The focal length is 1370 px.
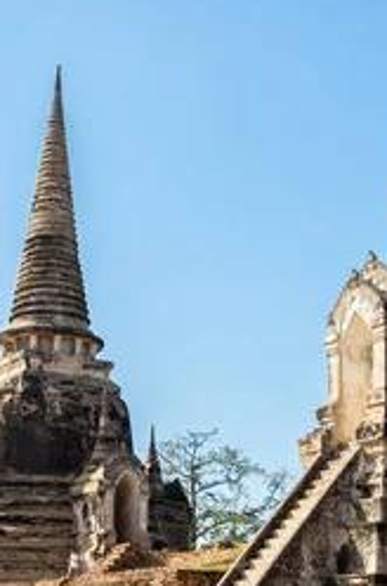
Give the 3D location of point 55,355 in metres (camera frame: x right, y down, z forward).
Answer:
(-3.79, 1.73, 37.89)

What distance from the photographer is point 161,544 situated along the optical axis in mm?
35269

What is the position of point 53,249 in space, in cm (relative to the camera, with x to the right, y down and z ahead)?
(-398, -123, 3932)

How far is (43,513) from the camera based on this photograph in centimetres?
3528

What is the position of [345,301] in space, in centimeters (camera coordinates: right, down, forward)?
(264, 14, 2359)

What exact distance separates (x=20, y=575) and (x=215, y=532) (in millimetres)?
17213

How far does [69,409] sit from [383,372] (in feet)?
53.4

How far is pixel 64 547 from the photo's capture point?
34.8m

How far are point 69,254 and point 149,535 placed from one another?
8.94m

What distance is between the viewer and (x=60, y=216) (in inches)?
1578

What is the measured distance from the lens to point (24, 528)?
115ft

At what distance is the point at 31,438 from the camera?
3642cm

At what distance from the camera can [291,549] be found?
68.4ft

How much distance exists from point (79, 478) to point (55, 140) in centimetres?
1141

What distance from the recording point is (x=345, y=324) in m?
23.7

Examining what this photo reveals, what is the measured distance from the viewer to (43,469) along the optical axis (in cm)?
3614

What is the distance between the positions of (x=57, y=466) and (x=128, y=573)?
30.1 ft

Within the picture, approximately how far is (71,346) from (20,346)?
1455mm
